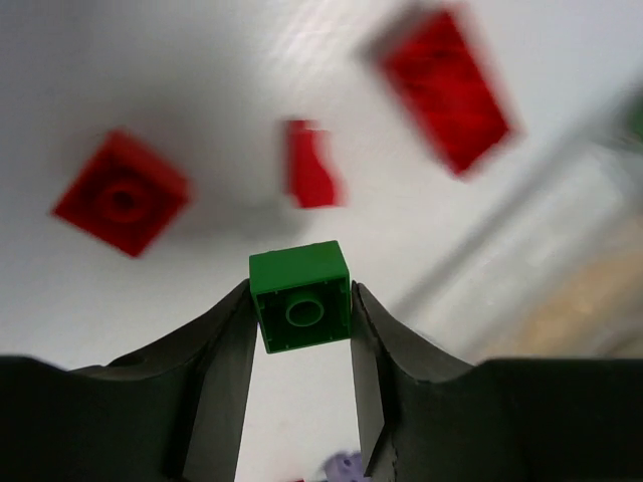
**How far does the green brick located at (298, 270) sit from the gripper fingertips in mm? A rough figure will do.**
18mm

